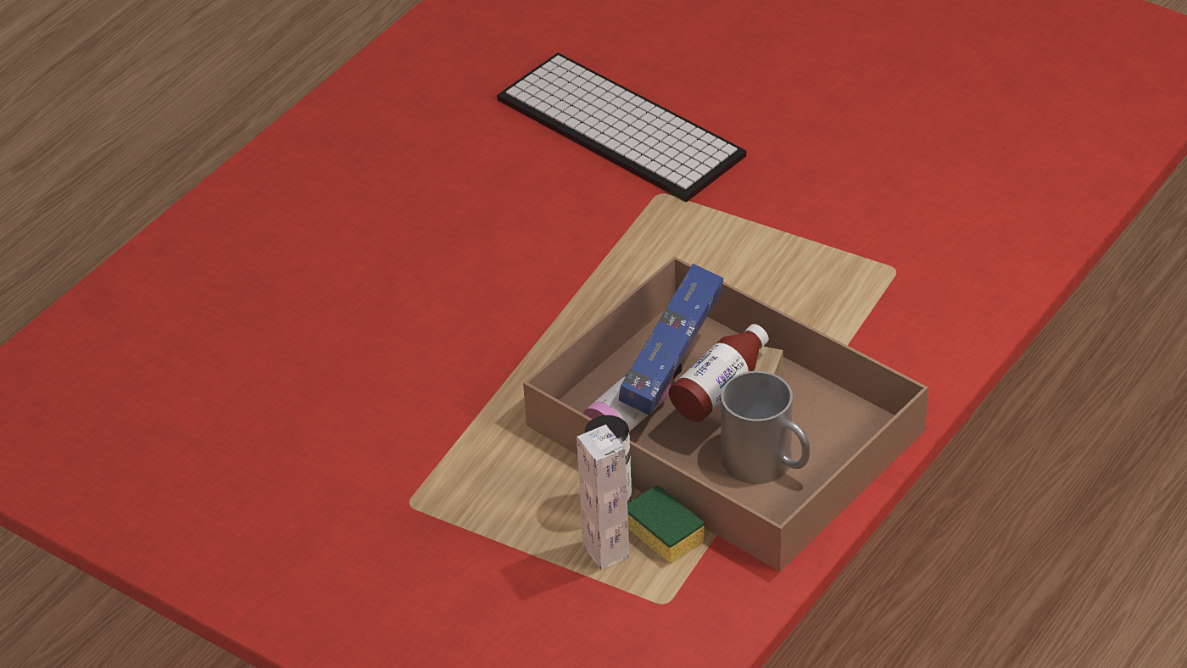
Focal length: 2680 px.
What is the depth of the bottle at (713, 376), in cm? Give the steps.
Real span ≈ 15.4 cm
Edge pixels: (678, 411), (762, 329)
Apparent span = sqrt((762 - 678)^2 + (411 - 329)^2) = 117 px
Depth = focal length * real span / apparent span = 2680 * 15.4 / 117 = 352.8 cm
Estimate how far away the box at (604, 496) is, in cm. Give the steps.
Real span ≈ 5.7 cm
Edge pixels: (580, 498), (626, 495)
Apparent span = sqrt((626 - 580)^2 + (498 - 495)^2) = 46 px
Depth = focal length * real span / apparent span = 2680 * 5.7 / 46 = 332.1 cm
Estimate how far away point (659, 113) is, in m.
3.81
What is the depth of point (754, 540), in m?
3.19
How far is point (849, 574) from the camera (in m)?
4.14
